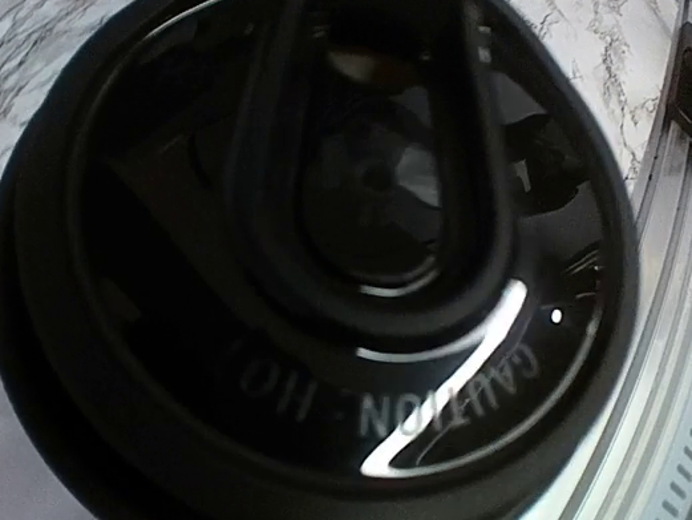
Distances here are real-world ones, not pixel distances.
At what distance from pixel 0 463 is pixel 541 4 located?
403 millimetres

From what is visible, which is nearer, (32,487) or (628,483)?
(32,487)

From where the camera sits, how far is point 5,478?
0.120 meters

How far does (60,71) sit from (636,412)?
33.1 cm

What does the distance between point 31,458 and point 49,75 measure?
0.575 feet

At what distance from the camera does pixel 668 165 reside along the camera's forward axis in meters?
0.242

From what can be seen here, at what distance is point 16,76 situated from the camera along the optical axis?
174 mm

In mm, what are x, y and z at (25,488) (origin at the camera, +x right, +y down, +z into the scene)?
(-118, 83, 121)

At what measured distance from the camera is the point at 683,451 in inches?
6.97

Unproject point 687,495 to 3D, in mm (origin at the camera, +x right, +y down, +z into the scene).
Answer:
(183, 126, 169)

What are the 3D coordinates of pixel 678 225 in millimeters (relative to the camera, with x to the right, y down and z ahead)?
(207, -22, 227)

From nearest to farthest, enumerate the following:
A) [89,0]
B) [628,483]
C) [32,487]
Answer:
[32,487] < [628,483] < [89,0]

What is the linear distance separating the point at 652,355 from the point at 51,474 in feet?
0.903

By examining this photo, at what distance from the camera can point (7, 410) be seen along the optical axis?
12.9 cm

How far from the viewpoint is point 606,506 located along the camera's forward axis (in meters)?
0.161

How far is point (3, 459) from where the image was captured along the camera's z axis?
0.122 meters

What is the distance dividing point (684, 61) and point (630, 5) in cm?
7.3

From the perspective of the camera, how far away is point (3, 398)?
130 millimetres

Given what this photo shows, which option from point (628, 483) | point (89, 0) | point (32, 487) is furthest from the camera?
point (89, 0)

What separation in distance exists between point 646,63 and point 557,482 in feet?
1.029

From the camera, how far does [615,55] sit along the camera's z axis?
26.8cm
